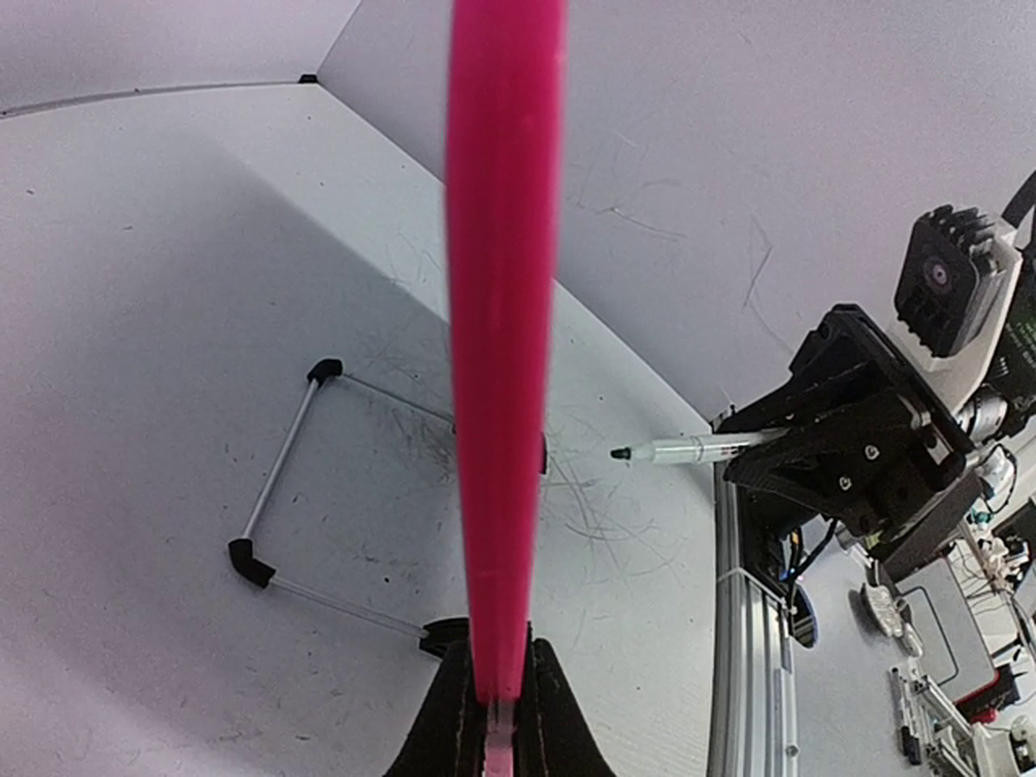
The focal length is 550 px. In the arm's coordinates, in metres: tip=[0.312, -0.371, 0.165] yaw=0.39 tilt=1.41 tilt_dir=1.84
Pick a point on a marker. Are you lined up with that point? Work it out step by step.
Marker: at (703, 449)
Spot straight below the gripper: (277, 762)
Gap right in the picture ≈ 0.073 m
Gap up in the picture ≈ 0.086 m
Picture right, in the arm's axes = (cos(yaw), sin(yaw)) = (cos(0.39), sin(0.39)) = (0.925, 0.380)
Picture up, in the arm's axes = (-sin(yaw), cos(yaw)) = (-0.380, 0.925)
Move = gap right * picture right + gap up * picture up = 0.073 * (0.925, 0.380) + 0.086 * (-0.380, 0.925) = (0.035, 0.107) m
Target = tip + move = (0.312, -0.371) + (0.035, 0.107) = (0.347, -0.264) m
Length of the move = sqrt(0.035^2 + 0.107^2) = 0.113 m
Lined up (within 0.02 m)? 0.113 >= 0.02, so no
